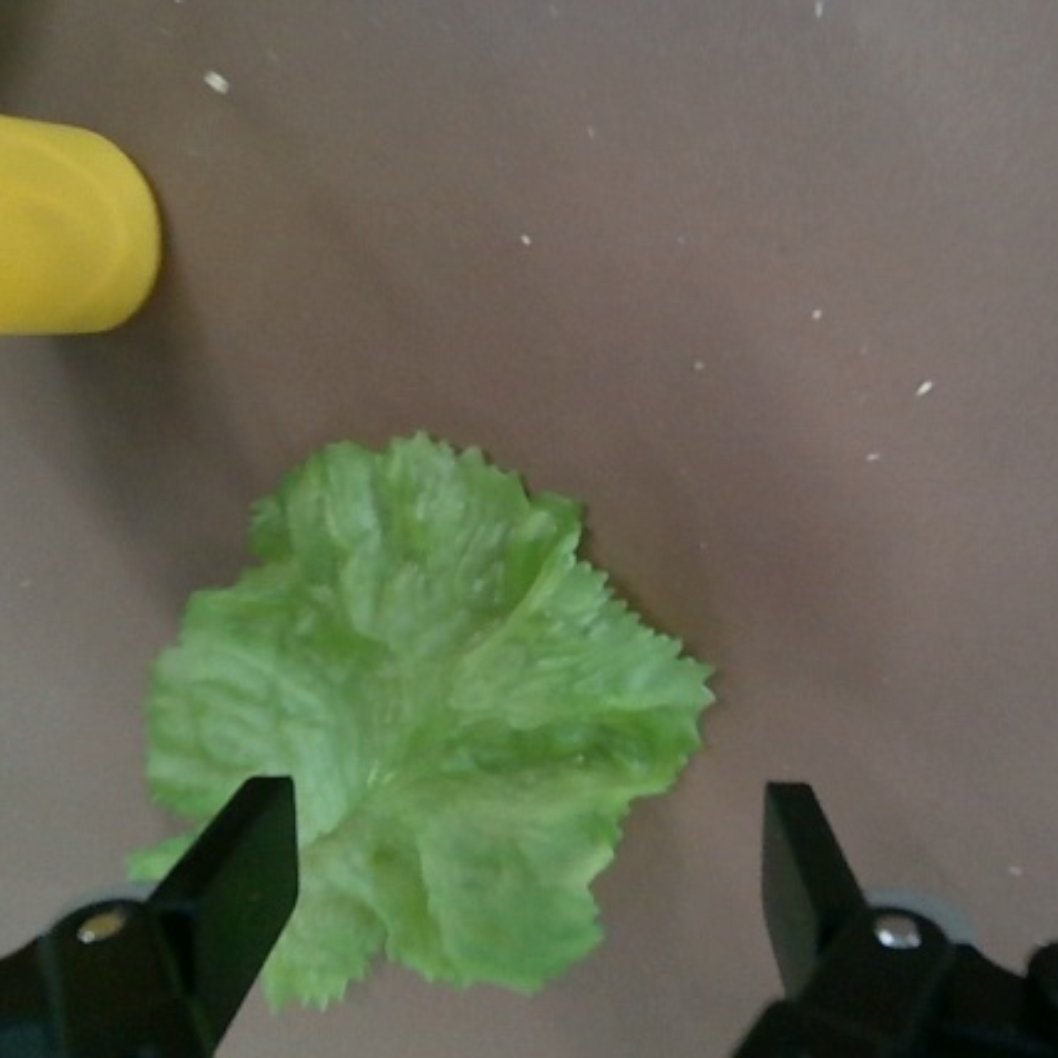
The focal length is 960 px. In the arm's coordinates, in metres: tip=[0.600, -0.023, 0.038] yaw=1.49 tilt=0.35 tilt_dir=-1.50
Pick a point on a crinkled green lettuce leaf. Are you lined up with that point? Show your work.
Crinkled green lettuce leaf: at (470, 711)
Going straight down, the gripper lands at: (598, 736)
Gap right in the image: about -0.027 m
Gap up in the image: about 0.002 m
Image right, in the arm's axes = (cos(yaw), sin(yaw)) = (cos(1.49), sin(1.49)) = (0.081, 0.997)
Image up, in the arm's axes = (-sin(yaw), cos(yaw)) = (-0.997, 0.081)
Move = gap right * image right + gap up * image up = -0.027 * (0.081, 0.997) + 0.002 * (-0.997, 0.081) = (-0.004, -0.027) m
Target = tip + move = (0.600, -0.023) + (-0.004, -0.027) = (0.596, -0.050) m
Distance to move = sqrt((-0.004)^2 + (-0.027)^2) = 0.027 m
Lined up (within 0.02 m)? 0.027 >= 0.02, so no
